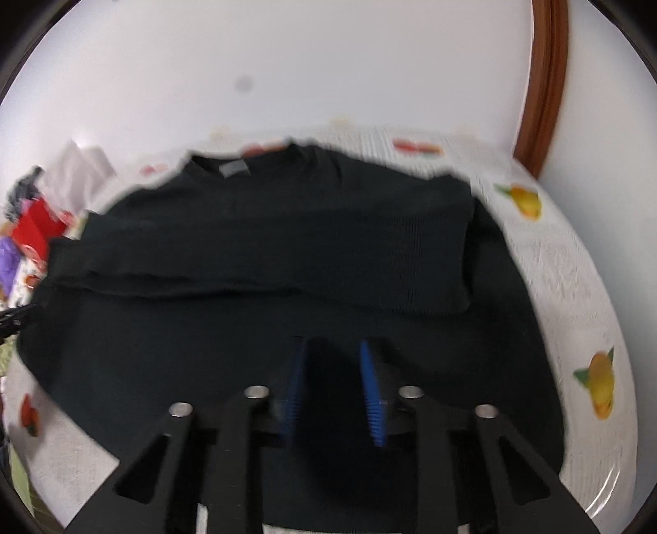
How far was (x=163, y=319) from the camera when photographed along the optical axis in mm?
155

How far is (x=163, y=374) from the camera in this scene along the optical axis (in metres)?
0.133

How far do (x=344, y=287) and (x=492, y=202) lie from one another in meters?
0.240

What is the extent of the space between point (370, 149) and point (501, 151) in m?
0.278

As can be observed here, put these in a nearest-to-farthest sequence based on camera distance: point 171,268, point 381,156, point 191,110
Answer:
point 171,268 → point 381,156 → point 191,110

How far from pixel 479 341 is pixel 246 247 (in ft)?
0.531

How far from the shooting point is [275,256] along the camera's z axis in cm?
15.8

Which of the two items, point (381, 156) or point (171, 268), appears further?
point (381, 156)

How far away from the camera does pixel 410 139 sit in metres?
0.370

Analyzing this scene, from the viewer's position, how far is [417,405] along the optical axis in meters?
0.069

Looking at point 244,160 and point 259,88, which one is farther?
point 259,88

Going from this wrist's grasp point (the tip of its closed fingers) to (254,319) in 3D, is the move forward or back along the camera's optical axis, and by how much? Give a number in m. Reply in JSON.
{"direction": "forward", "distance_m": 0.022}

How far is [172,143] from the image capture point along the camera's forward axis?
1.409 ft

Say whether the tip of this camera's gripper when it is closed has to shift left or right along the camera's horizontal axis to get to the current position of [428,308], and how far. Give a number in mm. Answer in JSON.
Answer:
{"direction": "right", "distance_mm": 57}

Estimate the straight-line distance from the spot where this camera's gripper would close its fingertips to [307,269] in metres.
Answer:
0.054

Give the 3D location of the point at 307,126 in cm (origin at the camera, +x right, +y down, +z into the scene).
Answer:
(-4.9, -28.8, 41.5)

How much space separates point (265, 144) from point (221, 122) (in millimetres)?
149

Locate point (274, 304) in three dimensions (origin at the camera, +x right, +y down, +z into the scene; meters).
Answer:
(-0.037, 0.015, 0.156)

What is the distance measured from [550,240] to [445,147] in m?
0.230

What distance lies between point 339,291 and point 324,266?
1.8cm

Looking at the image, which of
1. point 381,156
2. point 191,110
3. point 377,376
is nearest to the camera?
point 377,376

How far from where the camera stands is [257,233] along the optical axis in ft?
0.526

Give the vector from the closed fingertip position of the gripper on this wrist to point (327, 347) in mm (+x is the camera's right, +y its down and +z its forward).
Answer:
(-5, 1, 10)

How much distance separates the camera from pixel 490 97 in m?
0.326

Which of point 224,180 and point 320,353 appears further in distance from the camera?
point 224,180

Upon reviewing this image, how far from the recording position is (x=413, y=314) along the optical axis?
0.151m

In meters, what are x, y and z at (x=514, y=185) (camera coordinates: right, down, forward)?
(0.267, -0.140, 0.286)
